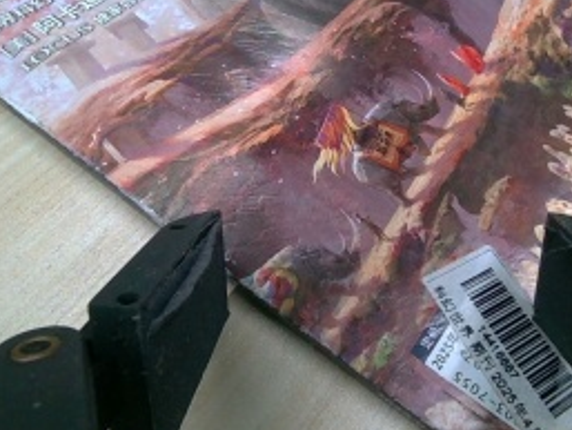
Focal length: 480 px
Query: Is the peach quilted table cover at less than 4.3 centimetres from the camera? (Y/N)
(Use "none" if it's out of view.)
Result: none
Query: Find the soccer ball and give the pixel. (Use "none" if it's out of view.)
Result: none
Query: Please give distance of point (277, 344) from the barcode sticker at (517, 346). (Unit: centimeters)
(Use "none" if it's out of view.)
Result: 5.1
